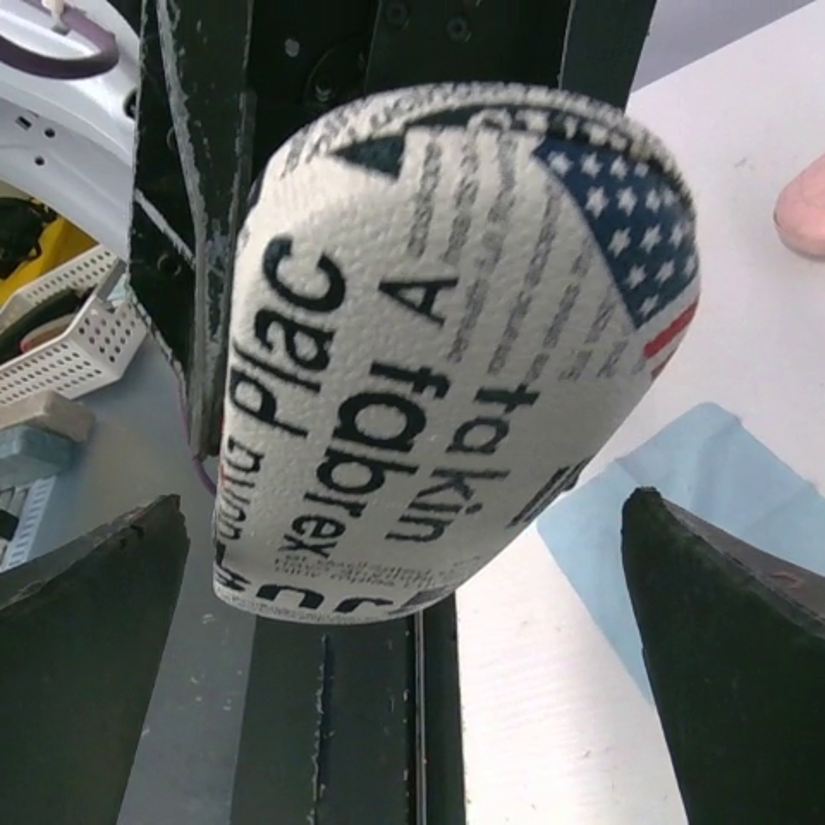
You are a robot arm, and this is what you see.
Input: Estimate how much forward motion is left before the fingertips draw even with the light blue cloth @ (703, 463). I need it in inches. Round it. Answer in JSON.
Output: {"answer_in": 7}
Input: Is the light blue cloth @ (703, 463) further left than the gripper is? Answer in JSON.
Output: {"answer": false}
